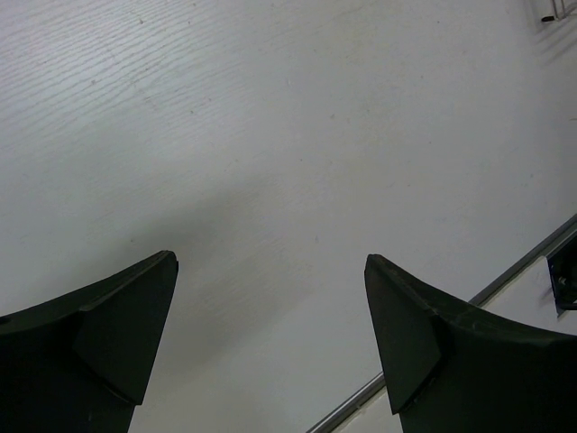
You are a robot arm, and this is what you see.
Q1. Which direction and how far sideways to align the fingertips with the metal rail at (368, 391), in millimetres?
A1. Something like 111 mm right.

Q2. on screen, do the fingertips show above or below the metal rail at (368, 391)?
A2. The fingertips appear above the metal rail at (368, 391) in the image.

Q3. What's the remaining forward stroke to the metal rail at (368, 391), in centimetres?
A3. 2.9 cm along the approach axis.

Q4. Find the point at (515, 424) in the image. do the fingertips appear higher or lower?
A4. The fingertips are higher in the image.

